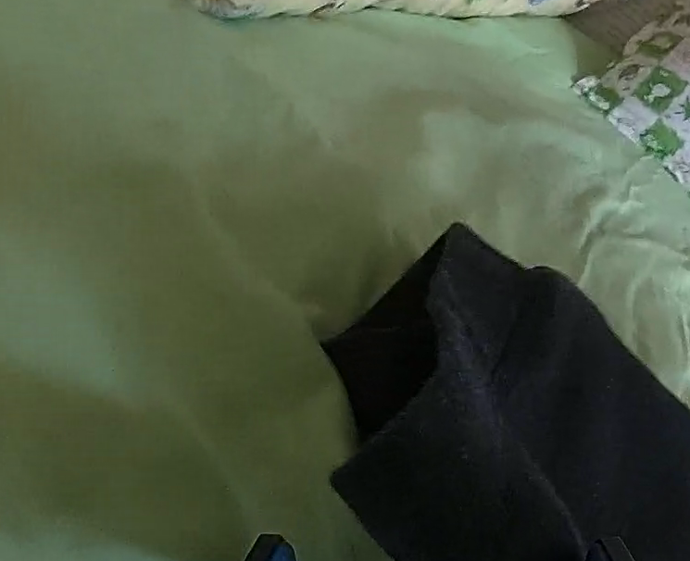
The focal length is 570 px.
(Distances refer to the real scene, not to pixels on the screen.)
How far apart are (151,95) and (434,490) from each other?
0.155m

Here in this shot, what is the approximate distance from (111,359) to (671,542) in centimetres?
15.5

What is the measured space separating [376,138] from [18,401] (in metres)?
0.187

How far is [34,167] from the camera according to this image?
0.459 ft

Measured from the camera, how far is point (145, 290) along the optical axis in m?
0.140

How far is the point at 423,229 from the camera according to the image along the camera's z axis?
221mm

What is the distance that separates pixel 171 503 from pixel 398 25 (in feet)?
1.174

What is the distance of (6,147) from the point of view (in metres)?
0.138

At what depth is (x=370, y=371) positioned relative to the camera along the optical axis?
0.502ft

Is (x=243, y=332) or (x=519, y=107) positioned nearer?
(x=243, y=332)

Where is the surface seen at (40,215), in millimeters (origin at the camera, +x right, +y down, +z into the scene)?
(-78, -20, 133)

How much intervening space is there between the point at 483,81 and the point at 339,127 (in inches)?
7.33

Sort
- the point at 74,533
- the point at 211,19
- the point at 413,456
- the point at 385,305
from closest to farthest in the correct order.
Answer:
the point at 74,533
the point at 413,456
the point at 385,305
the point at 211,19

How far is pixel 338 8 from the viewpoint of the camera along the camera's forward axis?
1.089ft

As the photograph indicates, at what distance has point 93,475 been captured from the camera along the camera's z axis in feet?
0.343

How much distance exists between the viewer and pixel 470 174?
0.274 m

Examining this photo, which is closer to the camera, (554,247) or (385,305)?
(385,305)

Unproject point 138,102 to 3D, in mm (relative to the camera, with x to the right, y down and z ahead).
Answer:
(-70, -61, 178)

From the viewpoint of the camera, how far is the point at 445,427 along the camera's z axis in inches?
4.88

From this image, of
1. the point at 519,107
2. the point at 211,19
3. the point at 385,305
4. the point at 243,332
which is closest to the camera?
the point at 243,332

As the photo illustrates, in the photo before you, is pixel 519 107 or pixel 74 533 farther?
pixel 519 107

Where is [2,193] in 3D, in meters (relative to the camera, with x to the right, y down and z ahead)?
(-0.089, -0.027, 0.129)

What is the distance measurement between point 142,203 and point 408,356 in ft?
0.284
